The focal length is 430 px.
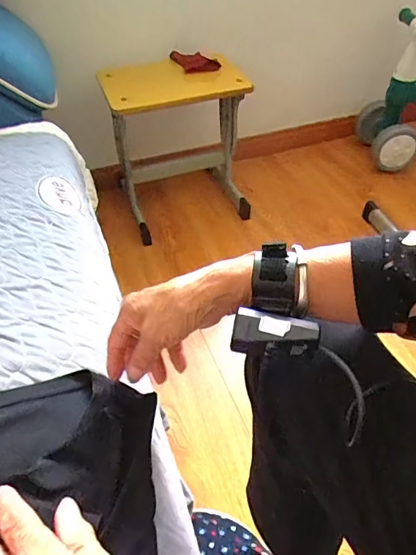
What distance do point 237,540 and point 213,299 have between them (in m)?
0.472

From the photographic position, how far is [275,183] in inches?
55.83

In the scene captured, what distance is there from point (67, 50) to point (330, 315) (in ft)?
5.400

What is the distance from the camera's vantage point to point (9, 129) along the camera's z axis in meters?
0.809

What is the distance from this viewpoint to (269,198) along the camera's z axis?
1.358 meters

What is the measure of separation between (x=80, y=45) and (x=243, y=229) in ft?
3.121

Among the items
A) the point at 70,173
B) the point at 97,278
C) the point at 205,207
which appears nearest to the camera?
the point at 97,278

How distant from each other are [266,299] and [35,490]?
0.250 m

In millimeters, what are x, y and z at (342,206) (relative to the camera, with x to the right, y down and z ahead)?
(444, -236, 1413)

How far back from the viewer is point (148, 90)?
1.127m

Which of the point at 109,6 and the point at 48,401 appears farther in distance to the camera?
the point at 109,6

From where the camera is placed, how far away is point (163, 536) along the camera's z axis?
36.1 centimetres

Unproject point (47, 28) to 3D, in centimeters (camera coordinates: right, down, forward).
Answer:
(-57.9, -89.5, 154.0)

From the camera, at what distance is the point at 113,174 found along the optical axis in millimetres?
1358

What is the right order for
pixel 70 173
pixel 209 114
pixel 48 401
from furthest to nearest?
1. pixel 209 114
2. pixel 70 173
3. pixel 48 401

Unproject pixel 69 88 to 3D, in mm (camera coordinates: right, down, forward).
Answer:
(-565, -772, 1750)

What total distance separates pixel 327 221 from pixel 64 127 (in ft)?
4.008

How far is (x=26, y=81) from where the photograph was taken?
910 mm

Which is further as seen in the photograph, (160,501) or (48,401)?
(48,401)

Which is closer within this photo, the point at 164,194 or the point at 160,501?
the point at 160,501

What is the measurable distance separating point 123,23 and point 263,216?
799 mm

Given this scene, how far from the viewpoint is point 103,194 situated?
1.253 meters

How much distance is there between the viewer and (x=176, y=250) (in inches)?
50.07
